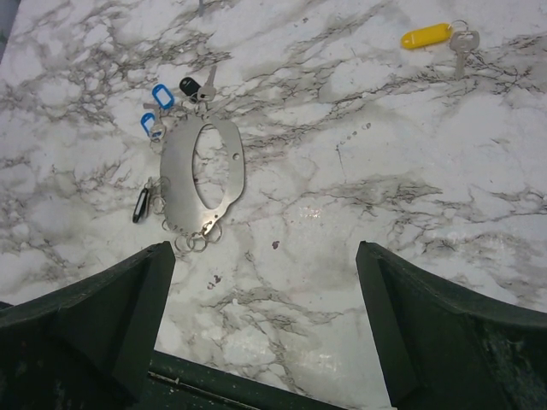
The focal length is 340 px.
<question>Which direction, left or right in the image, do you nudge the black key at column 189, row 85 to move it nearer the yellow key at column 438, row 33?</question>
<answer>right</answer>
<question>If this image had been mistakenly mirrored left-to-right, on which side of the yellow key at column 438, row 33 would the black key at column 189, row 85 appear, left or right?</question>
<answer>right</answer>
